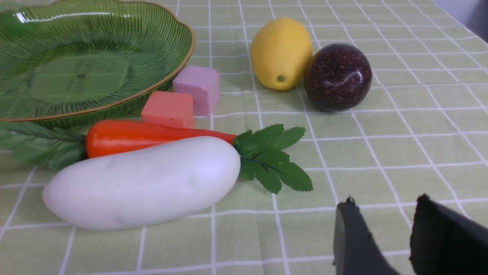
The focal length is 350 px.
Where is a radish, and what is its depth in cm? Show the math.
Location: (138, 188)
Edge pixels: (47, 207), (240, 167)
Apparent span = √((240 − 47)² + (207 − 167)²) = 197 px
Actual span ≈ 12.9 cm
Distance from the camera = focal length × actual span / apparent span = 350 × 12.9 / 197 = 22.9 cm
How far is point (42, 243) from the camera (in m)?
0.235
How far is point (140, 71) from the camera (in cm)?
39.9
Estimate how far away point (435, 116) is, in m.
0.352
